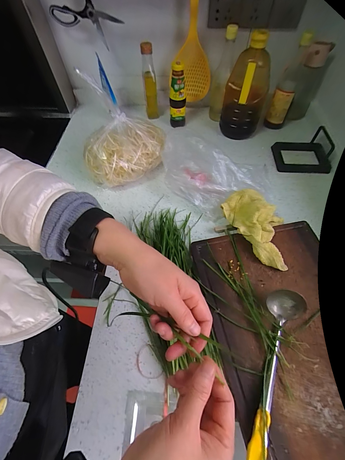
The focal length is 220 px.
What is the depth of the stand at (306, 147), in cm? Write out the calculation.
Opposite edges: (270, 148), (334, 148)
Real size ~ 20.1 cm
Size in the image = 334 - 270 = 64 px
Distance = focal length * real size / size in the image = 220 * 20.1 / 64 = 69.1 cm
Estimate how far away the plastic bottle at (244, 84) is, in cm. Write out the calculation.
Opposite edges: (266, 30), (230, 139)
Real size ~ 35.8 cm
Size in the image = sqrt((266 - 230)**2 + (139 - 30)**2) = 115 px
Distance = focal length * real size / size in the image = 220 * 35.8 / 115 = 68.5 cm
